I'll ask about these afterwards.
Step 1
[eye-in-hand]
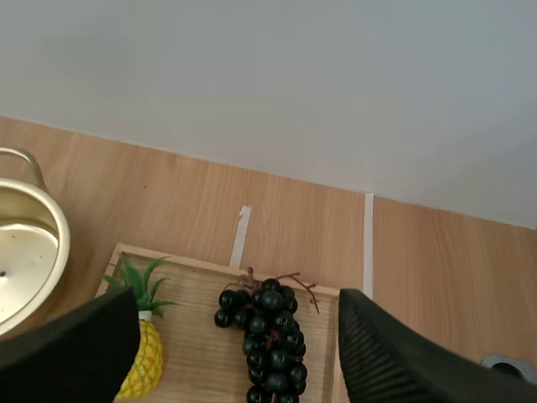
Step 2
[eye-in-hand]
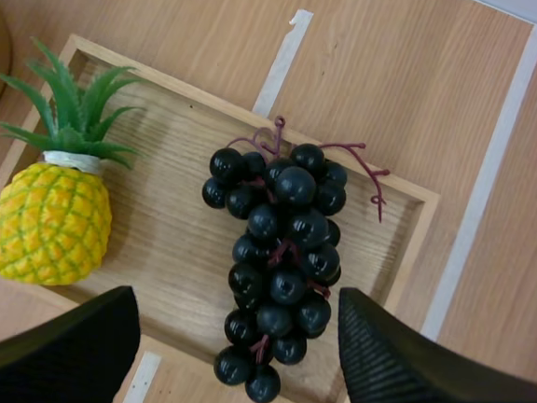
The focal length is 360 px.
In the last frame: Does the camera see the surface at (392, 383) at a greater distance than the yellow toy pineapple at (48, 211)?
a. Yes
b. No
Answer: b
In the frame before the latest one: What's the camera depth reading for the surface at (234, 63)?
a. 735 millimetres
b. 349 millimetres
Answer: b
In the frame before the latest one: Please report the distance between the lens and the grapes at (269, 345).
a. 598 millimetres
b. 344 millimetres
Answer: b
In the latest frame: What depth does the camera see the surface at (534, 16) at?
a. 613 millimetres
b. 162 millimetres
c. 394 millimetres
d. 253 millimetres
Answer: d
